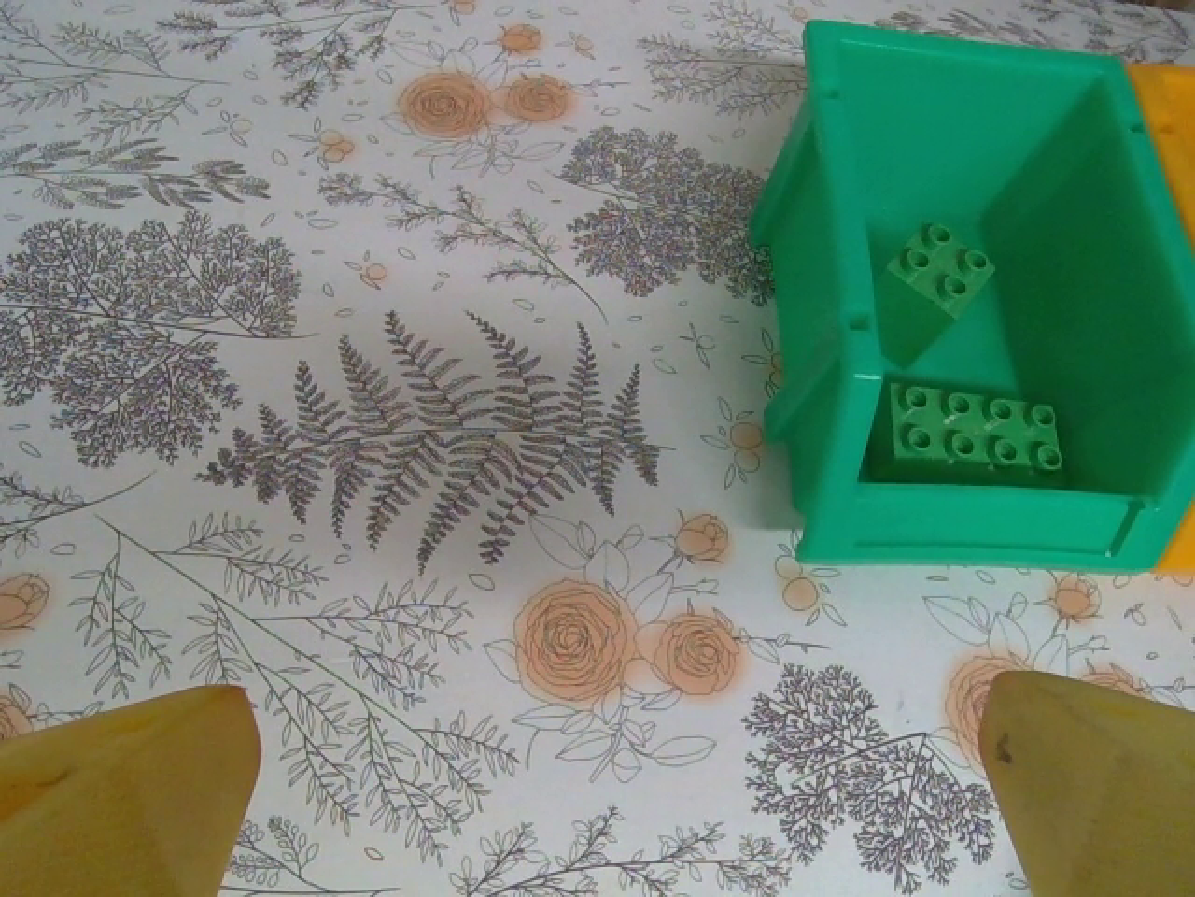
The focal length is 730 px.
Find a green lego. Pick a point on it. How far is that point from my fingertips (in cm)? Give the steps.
Where the fingertips would meet: at (617, 716), depth ≈ 9.4 cm
Green lego: at (936, 275), depth ≈ 26.3 cm
Forward = object depth - fingertip depth = 26.3 - 9.4 = 16.9 cm
Right of the fingertips ≈ 11.9 cm
Down from the fingertips ≈ -9.8 cm
Total distance = sqrt(forward^2 + right^2 + down^2) = sqrt(16.9^2 + 11.9^2 + (-9.8)^2) = 22.9 cm
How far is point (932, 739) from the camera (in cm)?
24.0
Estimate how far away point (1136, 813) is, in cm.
6.8
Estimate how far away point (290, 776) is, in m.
0.214
